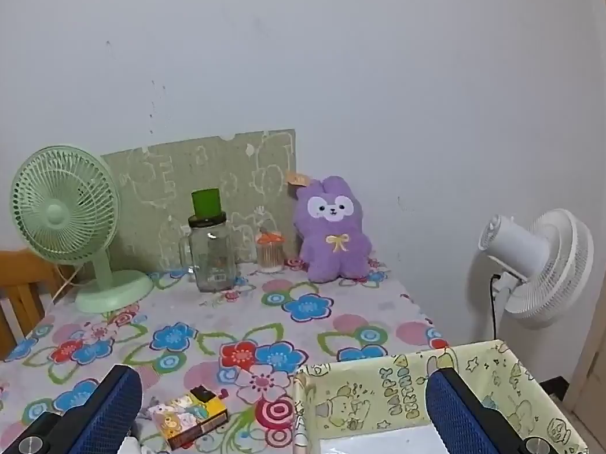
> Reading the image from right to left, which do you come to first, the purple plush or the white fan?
the white fan
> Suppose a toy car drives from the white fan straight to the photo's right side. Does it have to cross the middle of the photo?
no
